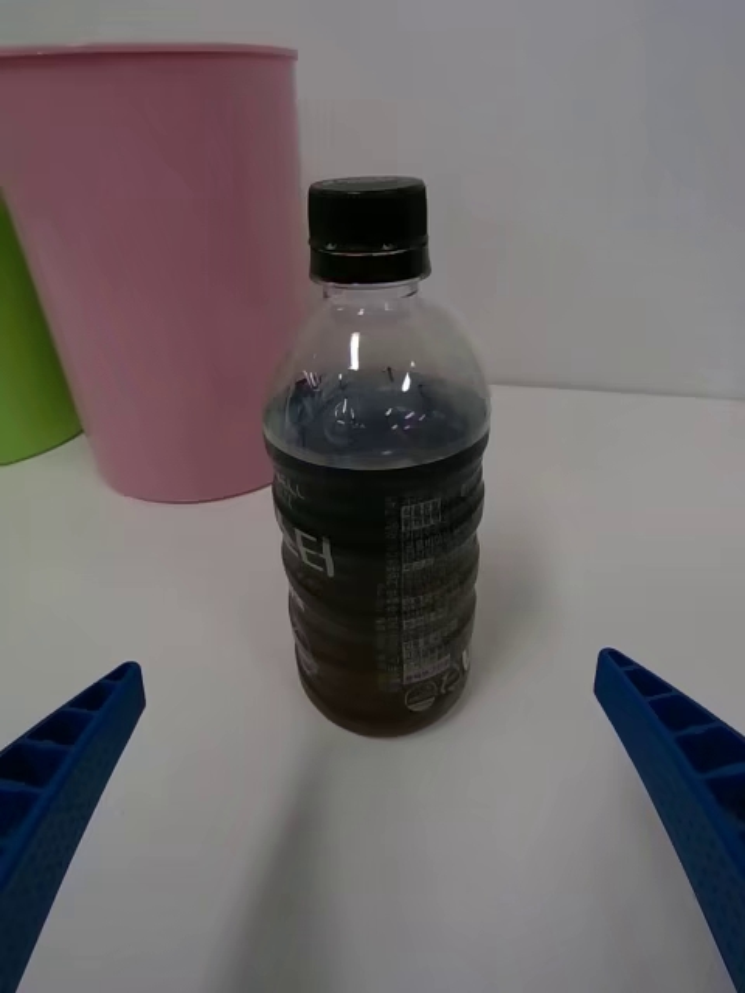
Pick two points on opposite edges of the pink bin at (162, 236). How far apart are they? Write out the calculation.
Real span ≈ 22.2 cm
Opposite edges: (144, 48), (165, 501)
Span in pixels = √((165 - 144)² + (501 - 48)²) = 453 px
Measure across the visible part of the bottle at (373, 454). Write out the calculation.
Real span ≈ 6.1 cm
Opposite edges: (268, 448), (480, 462)
Span in pixels = √((480 - 268)² + (462 - 448)²) = 212 px
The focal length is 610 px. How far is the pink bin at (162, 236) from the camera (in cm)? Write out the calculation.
Distance from the camera = focal length × real span / span in pixels = 610 × 22.2 / 453 = 29.9 cm
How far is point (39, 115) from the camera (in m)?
0.249
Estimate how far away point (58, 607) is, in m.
0.293
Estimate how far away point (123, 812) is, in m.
0.206
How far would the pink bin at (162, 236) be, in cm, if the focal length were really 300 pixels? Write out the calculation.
Distance from the camera = focal length × real span / span in pixels = 300 × 22.2 / 453 = 14.7 cm
